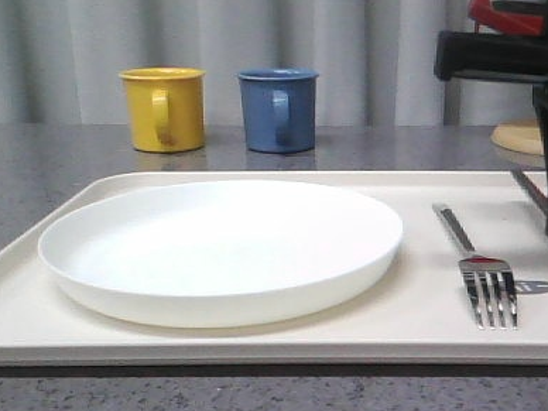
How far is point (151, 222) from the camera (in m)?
0.422
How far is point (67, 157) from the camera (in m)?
0.861
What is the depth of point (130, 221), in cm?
41.4
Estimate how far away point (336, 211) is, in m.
0.429
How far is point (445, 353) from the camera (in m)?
0.261
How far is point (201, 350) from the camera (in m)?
0.262
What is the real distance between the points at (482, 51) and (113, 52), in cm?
56.4
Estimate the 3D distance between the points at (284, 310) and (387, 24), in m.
0.592
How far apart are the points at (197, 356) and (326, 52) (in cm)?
55.9
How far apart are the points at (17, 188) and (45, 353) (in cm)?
63.2
